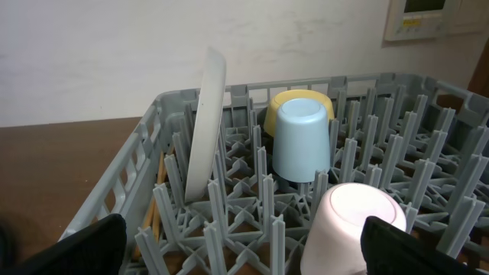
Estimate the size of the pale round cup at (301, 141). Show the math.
Physical size ≈ 10.2 cm
Edges: (301, 98), (301, 182)
Size in the image = 182 - 98 = 84 px
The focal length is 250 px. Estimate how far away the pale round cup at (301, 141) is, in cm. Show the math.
Depth = focal length · physical size / size in the image = 250 · 10.2 / 84 = 30.4 cm
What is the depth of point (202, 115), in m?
0.220
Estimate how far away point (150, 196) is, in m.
0.330
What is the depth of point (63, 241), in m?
0.070
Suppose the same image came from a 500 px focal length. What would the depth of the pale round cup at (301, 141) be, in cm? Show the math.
Depth = focal length · physical size / size in the image = 500 · 10.2 / 84 = 60.7 cm
